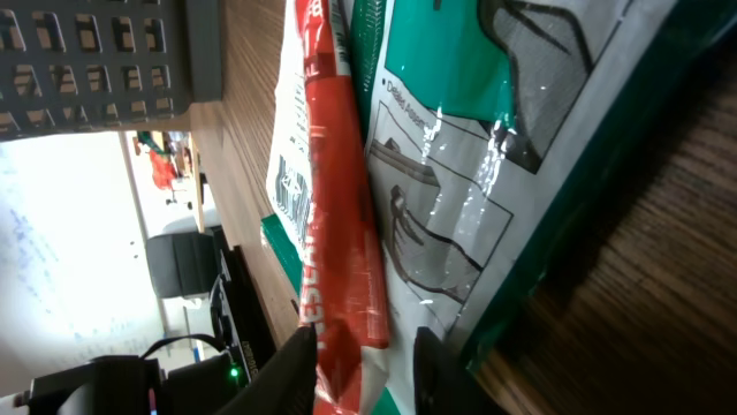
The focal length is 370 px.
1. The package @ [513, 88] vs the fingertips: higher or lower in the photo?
higher
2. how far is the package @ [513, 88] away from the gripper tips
68 millimeters
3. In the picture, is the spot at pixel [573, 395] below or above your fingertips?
below
